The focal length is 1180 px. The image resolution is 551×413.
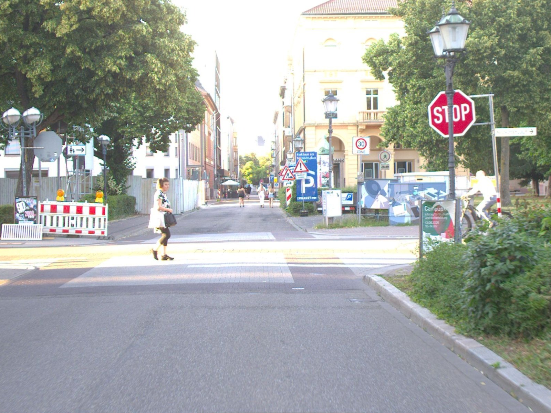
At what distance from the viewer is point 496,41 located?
47.4 meters

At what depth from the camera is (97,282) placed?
783 inches

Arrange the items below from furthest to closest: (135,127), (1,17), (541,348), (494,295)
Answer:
(135,127), (1,17), (494,295), (541,348)

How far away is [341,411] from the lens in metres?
8.15

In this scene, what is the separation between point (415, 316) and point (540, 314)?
4.00m

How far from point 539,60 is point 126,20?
19607mm

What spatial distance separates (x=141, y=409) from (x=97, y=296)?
30.6ft

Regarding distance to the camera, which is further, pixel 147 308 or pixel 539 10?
pixel 539 10

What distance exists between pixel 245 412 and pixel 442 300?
21.9ft

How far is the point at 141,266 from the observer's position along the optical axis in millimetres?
22895

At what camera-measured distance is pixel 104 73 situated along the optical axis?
37.6m

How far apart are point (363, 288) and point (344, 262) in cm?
526

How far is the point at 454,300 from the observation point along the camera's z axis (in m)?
12.8

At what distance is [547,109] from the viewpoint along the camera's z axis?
4939 centimetres

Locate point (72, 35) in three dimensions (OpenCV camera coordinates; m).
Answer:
(-6.21, -5.19, 35.98)

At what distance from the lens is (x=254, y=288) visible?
1823cm

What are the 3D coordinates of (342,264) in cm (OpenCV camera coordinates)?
(130, 113, 2303)

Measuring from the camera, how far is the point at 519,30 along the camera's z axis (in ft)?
158

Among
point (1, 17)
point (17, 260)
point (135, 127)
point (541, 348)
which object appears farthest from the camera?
point (135, 127)

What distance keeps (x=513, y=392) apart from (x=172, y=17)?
3053 centimetres

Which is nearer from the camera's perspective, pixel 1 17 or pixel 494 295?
pixel 494 295

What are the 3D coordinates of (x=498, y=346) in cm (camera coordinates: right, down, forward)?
(201, 126, 1064)
